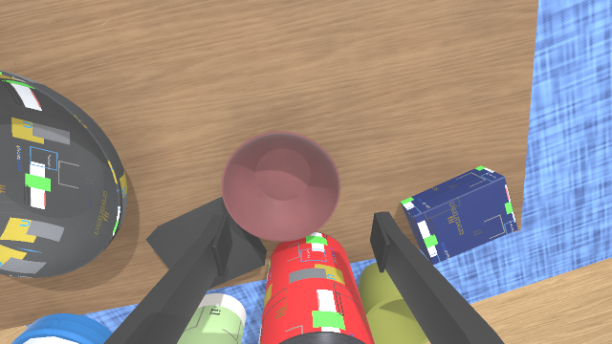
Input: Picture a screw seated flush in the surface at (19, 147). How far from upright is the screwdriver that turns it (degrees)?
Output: 0
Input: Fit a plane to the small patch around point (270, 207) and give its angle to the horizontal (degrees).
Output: 54
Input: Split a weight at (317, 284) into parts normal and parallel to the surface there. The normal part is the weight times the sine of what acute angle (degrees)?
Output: 0
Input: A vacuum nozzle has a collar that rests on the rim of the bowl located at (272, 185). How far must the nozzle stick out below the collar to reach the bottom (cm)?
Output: 3.2
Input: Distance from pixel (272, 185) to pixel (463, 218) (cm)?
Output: 15.5
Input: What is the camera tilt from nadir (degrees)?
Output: 19
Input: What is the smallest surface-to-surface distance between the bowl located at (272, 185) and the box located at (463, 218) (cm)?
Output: 6.4
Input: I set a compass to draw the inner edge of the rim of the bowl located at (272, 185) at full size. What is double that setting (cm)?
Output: 8.2
